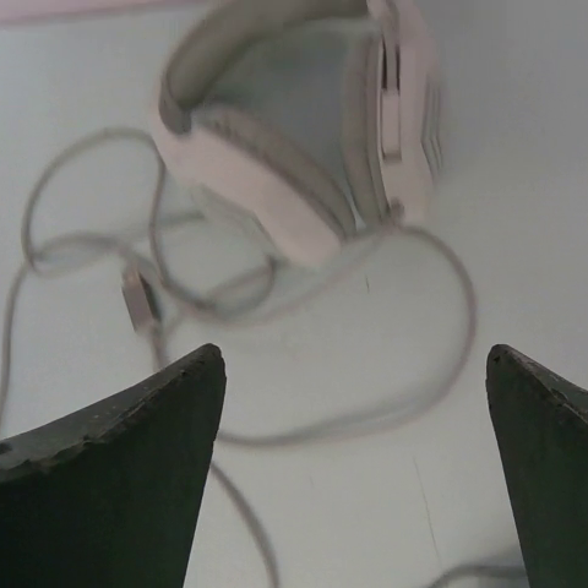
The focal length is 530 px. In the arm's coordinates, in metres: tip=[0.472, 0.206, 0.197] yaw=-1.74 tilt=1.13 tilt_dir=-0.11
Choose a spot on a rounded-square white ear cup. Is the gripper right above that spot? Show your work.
Rounded-square white ear cup: at (360, 129)
Going straight down, the gripper lands at: (397, 394)
Error right in the picture ≈ -0.009 m
Error up in the picture ≈ 0.130 m
Picture right, in the arm's axes = (cos(yaw), sin(yaw)) = (cos(-1.74), sin(-1.74)) = (-0.168, -0.986)
Picture up, in the arm's axes = (-sin(yaw), cos(yaw)) = (0.986, -0.168)
Move = error right · picture right + error up · picture up = -0.009 · (-0.168, -0.986) + 0.130 · (0.986, -0.168) = (0.130, -0.013) m
Target = tip + move = (0.472, 0.206) + (0.130, -0.013) = (0.602, 0.193) m
Length of the move = √(0.130² + (-0.013)²) = 0.131 m
Lined up (within 0.02 m)? 0.131 ≥ 0.02, so no
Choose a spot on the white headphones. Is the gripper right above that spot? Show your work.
White headphones: at (270, 192)
Going straight down, the gripper lands at: (397, 394)
Error right in the picture ≈ -0.055 m
Error up in the picture ≈ 0.096 m
Picture right, in the arm's axes = (cos(yaw), sin(yaw)) = (cos(-1.74), sin(-1.74)) = (-0.168, -0.986)
Picture up, in the arm's axes = (-sin(yaw), cos(yaw)) = (0.986, -0.168)
Move = error right · picture right + error up · picture up = -0.055 · (-0.168, -0.986) + 0.096 · (0.986, -0.168) = (0.104, 0.038) m
Target = tip + move = (0.472, 0.206) + (0.104, 0.038) = (0.576, 0.244) m
Length of the move = √(0.104² + 0.038²) = 0.111 m
Lined up (within 0.02 m)? 0.111 ≥ 0.02, so no
